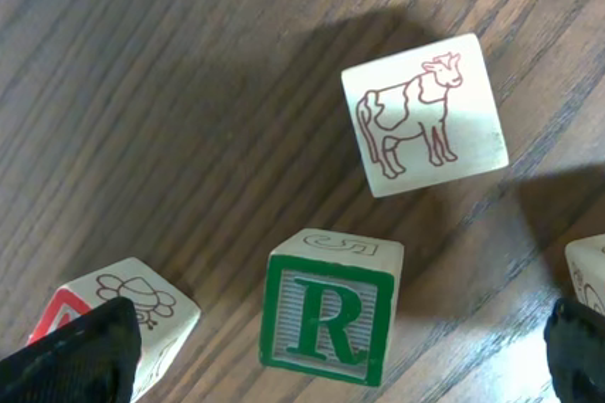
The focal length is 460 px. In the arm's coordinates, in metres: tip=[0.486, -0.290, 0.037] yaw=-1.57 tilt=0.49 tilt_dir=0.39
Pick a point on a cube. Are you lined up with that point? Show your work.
Cube: at (332, 283)
Going straight down, the gripper lands at: (341, 312)
Offset right in the image ≈ -0.002 m
Offset up in the image ≈ 0.006 m
Image right, in the arm's axes = (cos(yaw), sin(yaw)) = (cos(-1.57), sin(-1.57)) = (0.001, -1.000)
Image up, in the arm's axes = (-sin(yaw), cos(yaw)) = (1.000, 0.001)
Move = offset right · image right + offset up · image up = -0.002 · (0.001, -1.000) + 0.006 · (1.000, 0.001) = (0.006, 0.002) m
Target = tip + move = (0.486, -0.290) + (0.006, 0.002) = (0.492, -0.288) m
Length of the move = √(0.006² + 0.002²) = 0.006 m
Lined up (within 0.02 m)? 0.006 < 0.02, so yes
